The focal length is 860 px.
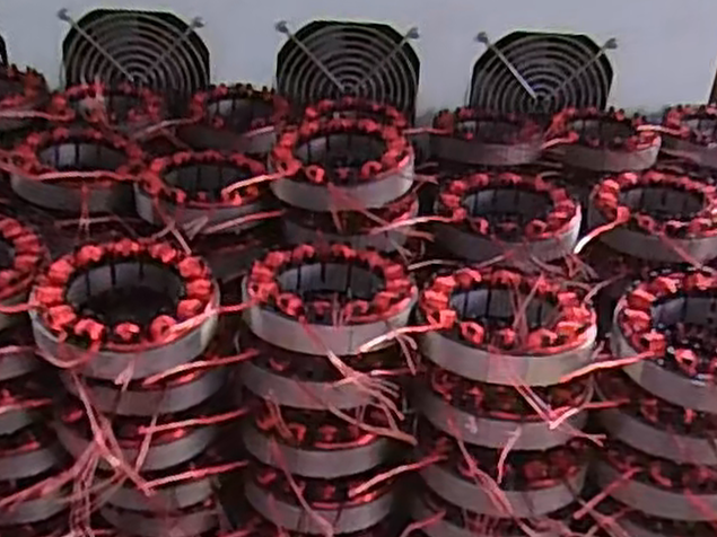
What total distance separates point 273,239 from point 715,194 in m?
0.29

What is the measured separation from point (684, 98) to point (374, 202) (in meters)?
0.36

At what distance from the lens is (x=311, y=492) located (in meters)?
0.44

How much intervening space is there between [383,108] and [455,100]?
2.70 inches

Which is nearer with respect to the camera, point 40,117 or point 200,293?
point 200,293

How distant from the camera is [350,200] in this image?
486 millimetres

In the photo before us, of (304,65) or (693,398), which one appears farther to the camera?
(304,65)

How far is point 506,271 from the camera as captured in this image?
465 millimetres

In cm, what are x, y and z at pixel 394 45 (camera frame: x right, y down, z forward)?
(2.9, -17.7, 68.1)

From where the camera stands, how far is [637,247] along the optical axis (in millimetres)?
542

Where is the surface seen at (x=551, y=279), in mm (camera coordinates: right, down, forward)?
(103, 6, 458)

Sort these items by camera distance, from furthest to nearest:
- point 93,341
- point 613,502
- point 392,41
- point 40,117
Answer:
1. point 392,41
2. point 40,117
3. point 613,502
4. point 93,341

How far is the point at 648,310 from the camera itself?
0.43 m

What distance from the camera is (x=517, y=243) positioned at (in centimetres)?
49.9

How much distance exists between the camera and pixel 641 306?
0.43 m

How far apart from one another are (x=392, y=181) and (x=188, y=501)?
21.7 cm

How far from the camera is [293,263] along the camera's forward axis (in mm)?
453

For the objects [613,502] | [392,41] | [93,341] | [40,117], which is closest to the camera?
[93,341]

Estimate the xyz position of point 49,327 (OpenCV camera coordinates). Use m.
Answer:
(-0.142, 0.027, 0.393)

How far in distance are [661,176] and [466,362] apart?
0.26 m

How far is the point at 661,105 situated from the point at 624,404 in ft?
1.30

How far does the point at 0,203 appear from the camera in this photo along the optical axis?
55.6cm
